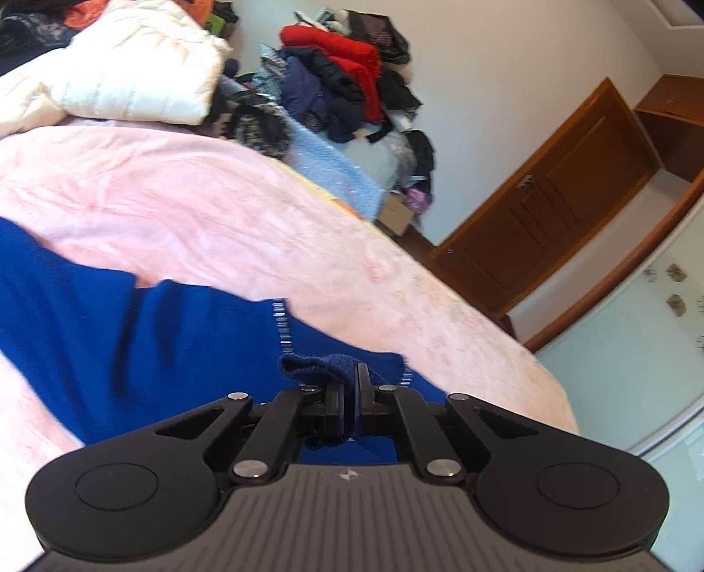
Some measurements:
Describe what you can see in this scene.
A blue garment lies on a bed with a pale pink cover, and a black gripper is holding part of the garment. A puffy cream-white duvet and a heap of folded clothes and fabrics are behind it. A closed brown door is set in a white wall in the background.
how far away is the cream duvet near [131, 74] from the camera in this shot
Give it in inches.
13 inches.
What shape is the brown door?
The door is rectangular.
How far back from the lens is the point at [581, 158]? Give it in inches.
70 inches.
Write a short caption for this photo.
A black gripper pinches a blue garment on a bed in a cluttered bedroom.
